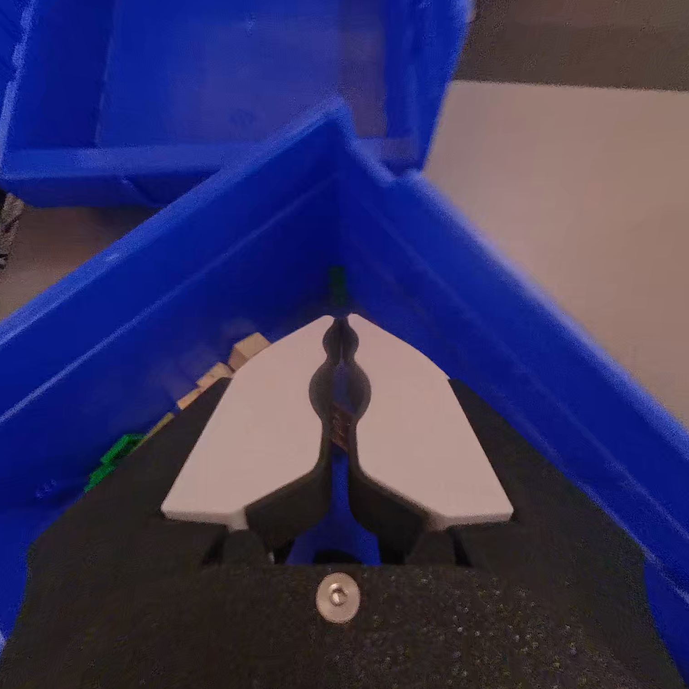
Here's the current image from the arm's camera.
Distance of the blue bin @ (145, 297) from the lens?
4.7 in.
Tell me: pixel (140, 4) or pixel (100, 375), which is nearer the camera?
Pixel (100, 375).
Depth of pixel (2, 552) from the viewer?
5.8 in.
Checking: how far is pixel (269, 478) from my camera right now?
2.7 in.
